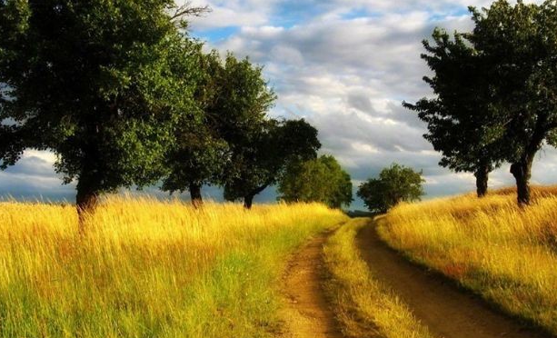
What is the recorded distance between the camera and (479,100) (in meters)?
23.4

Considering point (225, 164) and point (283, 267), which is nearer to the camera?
point (283, 267)

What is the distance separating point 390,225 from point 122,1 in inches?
779

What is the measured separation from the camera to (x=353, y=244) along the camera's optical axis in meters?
19.2

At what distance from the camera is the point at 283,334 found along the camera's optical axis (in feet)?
24.2

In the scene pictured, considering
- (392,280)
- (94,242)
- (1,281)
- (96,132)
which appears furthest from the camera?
(96,132)

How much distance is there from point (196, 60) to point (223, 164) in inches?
368

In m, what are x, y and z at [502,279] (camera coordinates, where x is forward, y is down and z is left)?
(9.93, 2.47, -4.99)

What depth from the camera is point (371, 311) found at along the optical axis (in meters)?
8.13

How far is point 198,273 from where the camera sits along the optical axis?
895 centimetres

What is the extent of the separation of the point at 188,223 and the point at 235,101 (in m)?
14.2

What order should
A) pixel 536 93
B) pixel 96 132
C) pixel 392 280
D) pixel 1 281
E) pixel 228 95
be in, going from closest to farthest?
pixel 1 281 < pixel 392 280 < pixel 96 132 < pixel 536 93 < pixel 228 95

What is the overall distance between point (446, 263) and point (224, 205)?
1265 cm

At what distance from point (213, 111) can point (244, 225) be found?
10.9 metres

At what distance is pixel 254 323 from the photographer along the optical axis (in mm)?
7853

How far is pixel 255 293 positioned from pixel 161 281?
227cm

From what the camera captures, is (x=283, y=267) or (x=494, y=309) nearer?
(x=494, y=309)

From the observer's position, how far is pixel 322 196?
2934 inches

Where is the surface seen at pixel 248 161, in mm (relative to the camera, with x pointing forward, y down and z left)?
(30195, -516, 1981)

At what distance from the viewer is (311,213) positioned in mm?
35144

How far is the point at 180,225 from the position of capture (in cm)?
1317

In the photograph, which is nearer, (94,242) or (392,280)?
(94,242)

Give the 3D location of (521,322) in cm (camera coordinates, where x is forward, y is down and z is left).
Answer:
(776, 267, -423)
